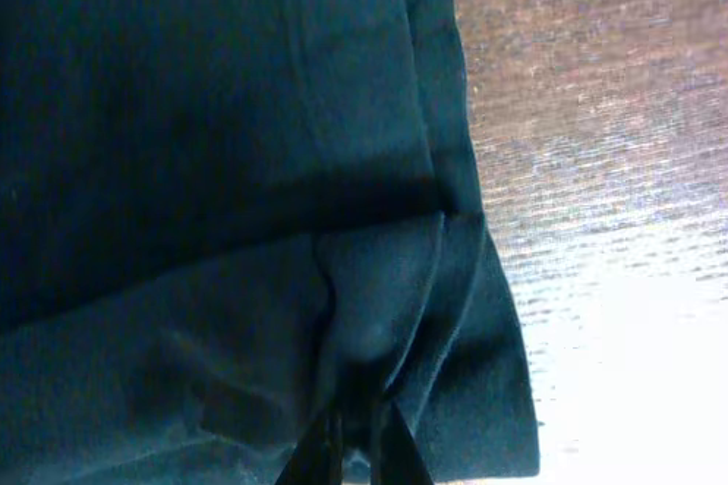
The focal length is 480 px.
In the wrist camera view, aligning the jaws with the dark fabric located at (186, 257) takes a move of 4 centimetres left and 2 centimetres up.
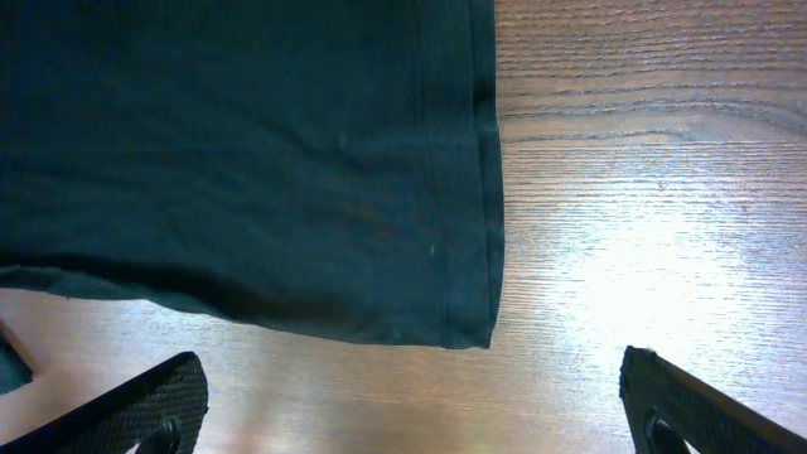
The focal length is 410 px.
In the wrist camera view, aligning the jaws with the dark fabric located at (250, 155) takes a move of 7 centimetres left and 2 centimetres up.
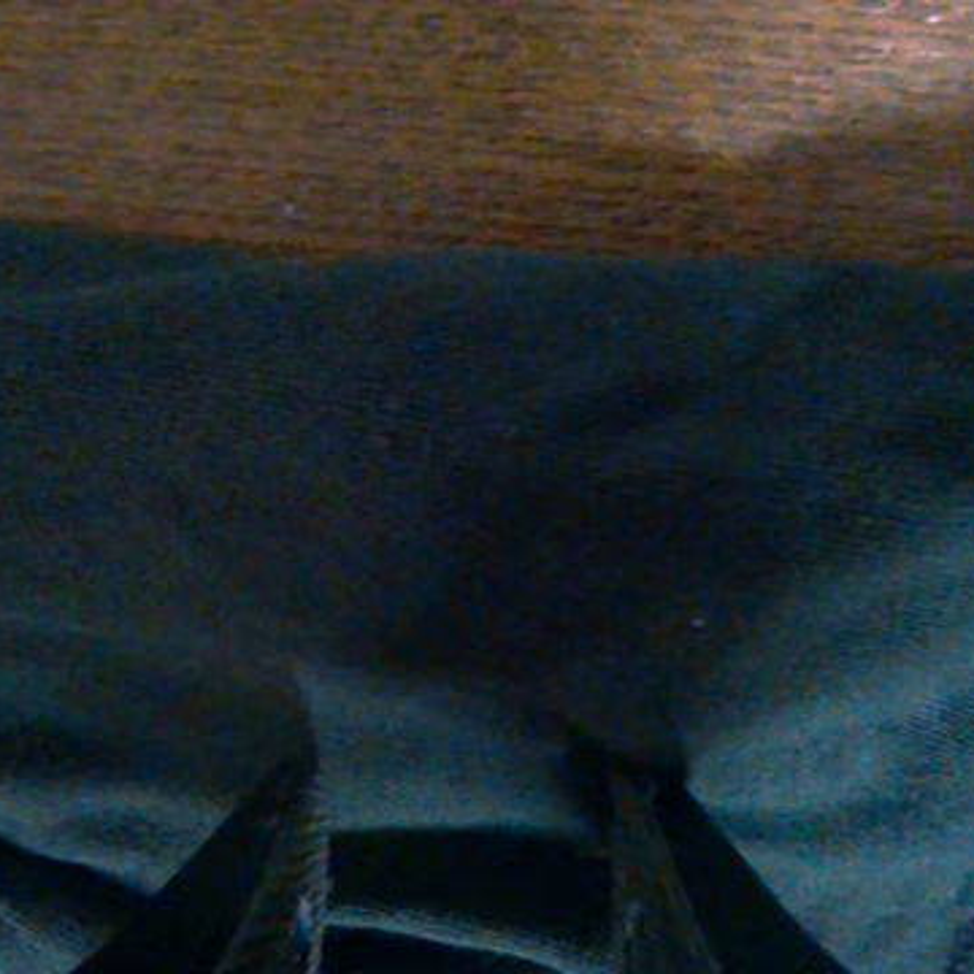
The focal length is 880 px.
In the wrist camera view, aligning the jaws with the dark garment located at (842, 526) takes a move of 4 centimetres right and 4 centimetres up.
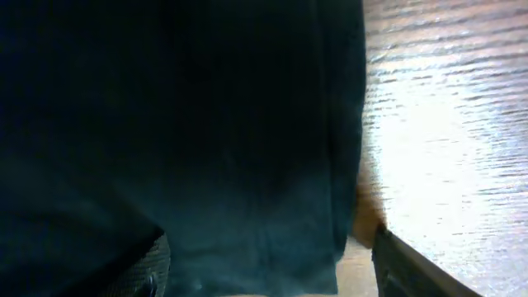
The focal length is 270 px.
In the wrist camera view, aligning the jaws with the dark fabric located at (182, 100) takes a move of 2 centimetres left and 6 centimetres up.
